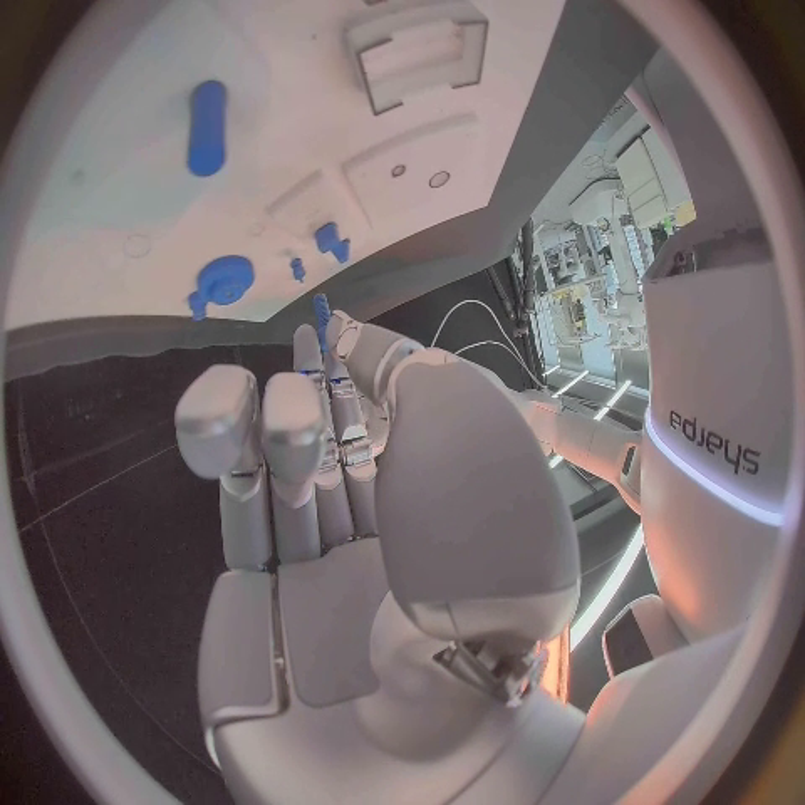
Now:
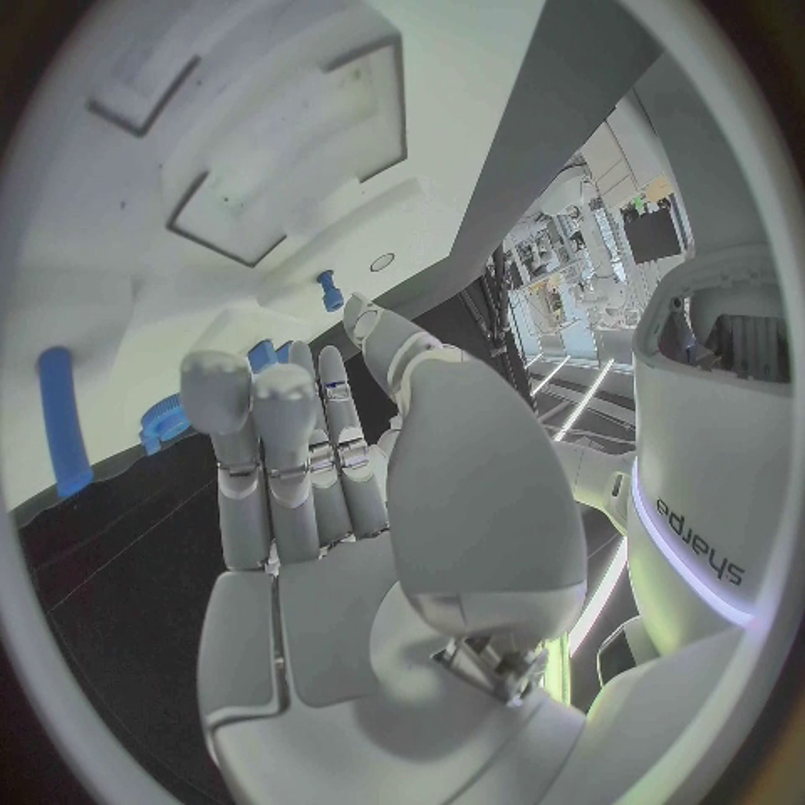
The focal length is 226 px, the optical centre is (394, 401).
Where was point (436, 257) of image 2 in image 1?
[477, 203]
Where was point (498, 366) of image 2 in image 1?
[520, 348]
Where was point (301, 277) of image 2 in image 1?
[382, 163]
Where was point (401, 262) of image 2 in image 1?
[453, 188]
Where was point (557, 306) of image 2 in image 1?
[579, 317]
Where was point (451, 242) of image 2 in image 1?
[491, 191]
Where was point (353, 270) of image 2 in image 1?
[416, 179]
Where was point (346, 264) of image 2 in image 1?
[414, 168]
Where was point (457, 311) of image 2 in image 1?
[484, 286]
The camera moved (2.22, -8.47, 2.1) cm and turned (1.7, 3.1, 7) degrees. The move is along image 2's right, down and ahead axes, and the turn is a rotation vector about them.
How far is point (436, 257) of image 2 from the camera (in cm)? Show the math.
In image 1: (477, 203)
Lens distortion: too large to triangulate
Depth ~ 24.7 cm
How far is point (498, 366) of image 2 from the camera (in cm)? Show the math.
In image 1: (520, 348)
Lens distortion: too large to triangulate
Depth ~ 67.7 cm
